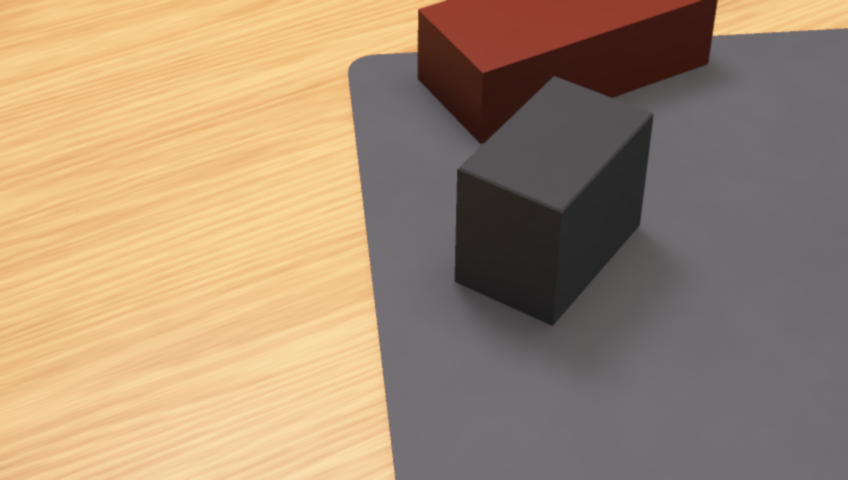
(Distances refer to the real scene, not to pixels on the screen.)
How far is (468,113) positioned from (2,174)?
8.53 inches

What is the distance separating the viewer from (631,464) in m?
0.596

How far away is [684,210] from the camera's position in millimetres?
708

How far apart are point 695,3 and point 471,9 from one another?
108mm

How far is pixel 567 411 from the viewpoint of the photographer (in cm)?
61.7

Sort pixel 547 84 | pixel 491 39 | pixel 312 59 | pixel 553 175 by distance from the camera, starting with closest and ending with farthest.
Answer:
pixel 553 175 < pixel 547 84 < pixel 491 39 < pixel 312 59

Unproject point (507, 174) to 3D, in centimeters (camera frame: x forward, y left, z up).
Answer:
(62.7, -3.3, 2.6)

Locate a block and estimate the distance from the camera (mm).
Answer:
(549, 40), 736 mm

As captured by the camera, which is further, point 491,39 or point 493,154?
point 491,39

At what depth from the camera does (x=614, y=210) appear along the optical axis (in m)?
0.662

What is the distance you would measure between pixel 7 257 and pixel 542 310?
23.2 cm

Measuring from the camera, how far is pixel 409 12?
831 mm

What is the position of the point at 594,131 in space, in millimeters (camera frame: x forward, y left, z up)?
(648, -70, 44)

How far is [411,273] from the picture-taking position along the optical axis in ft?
2.216

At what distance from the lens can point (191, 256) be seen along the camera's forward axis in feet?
2.252

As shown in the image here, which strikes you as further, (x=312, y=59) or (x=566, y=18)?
(x=312, y=59)

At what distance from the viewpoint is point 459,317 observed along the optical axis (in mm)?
656

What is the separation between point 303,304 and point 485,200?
0.303ft
